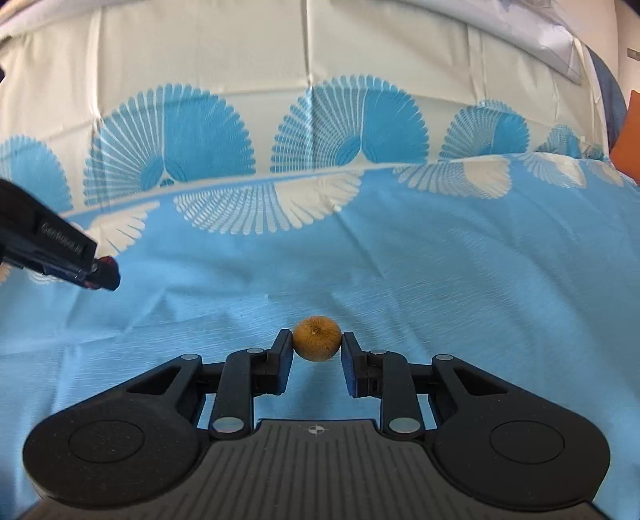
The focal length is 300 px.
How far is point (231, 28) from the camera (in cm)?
31.1
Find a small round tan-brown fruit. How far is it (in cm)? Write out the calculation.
Location: (317, 338)
Endpoints: (292, 339), (341, 339)
Apparent size = 341 − 292 = 49 px
Real size ≈ 2.1 cm
Distance from the camera = focal length × real size ÷ apparent size = 300 × 2.1 ÷ 49 = 12.9 cm
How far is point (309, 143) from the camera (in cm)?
42.1
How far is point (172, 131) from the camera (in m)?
0.355
